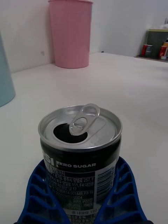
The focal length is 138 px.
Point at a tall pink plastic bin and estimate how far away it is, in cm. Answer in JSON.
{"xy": [71, 33], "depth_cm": 49.5}
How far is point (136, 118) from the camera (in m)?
0.269
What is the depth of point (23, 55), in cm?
52.1
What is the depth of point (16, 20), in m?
0.458
